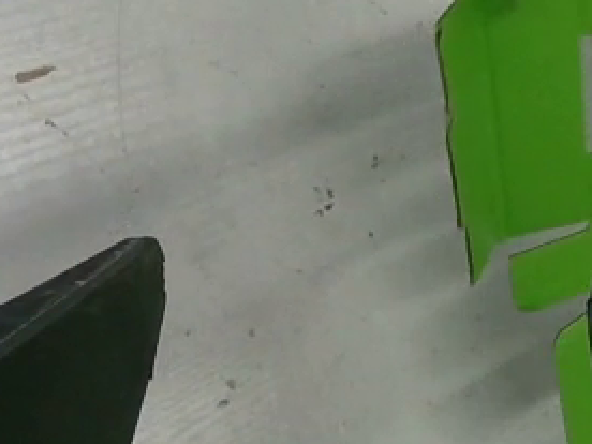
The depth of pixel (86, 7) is 29.5cm.
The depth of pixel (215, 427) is 31.5cm.
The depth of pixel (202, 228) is 31.0cm.
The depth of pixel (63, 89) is 29.4cm.
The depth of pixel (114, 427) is 13.3cm.
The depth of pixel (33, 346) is 10.5cm.
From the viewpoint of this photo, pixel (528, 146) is 20.9cm away.
